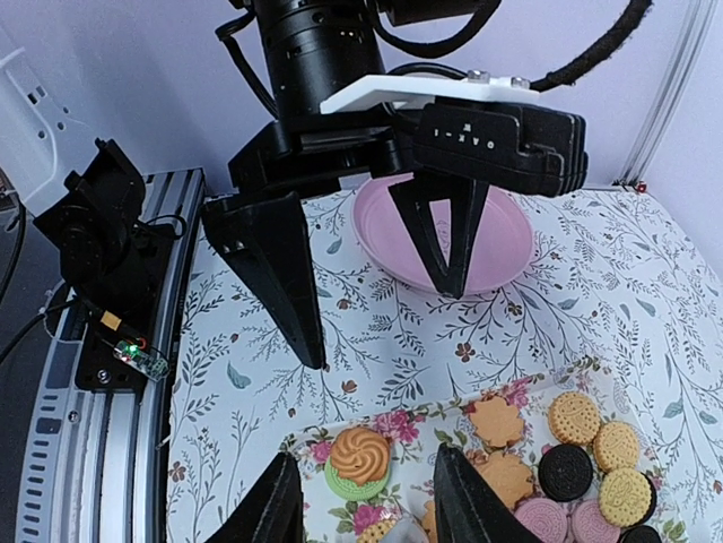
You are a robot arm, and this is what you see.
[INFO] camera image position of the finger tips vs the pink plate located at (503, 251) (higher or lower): Lower
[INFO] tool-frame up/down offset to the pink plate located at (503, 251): 0.06 m down
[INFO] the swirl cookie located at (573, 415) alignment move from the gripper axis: 0.17 m to the right / 0.13 m down
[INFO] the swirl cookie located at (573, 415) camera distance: 0.26 m
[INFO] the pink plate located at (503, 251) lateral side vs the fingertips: Right
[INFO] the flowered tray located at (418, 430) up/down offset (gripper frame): 0.14 m down
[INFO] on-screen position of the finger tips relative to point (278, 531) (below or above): Above
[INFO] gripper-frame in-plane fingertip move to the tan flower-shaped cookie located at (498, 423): 0.10 m to the right / 0.13 m down
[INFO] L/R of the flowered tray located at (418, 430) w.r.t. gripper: Right
